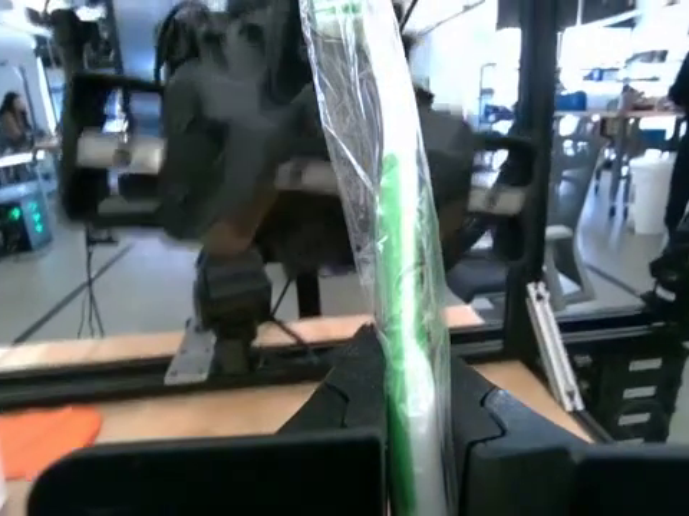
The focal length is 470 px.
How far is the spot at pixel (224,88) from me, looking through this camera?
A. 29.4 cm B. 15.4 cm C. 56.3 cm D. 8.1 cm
B.
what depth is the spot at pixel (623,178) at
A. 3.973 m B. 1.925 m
A.
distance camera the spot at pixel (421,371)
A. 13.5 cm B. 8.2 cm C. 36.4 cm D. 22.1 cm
B.
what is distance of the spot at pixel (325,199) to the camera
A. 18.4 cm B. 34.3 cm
A.
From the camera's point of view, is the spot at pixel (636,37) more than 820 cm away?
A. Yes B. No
B.
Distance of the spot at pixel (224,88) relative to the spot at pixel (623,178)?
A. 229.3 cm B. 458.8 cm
B.
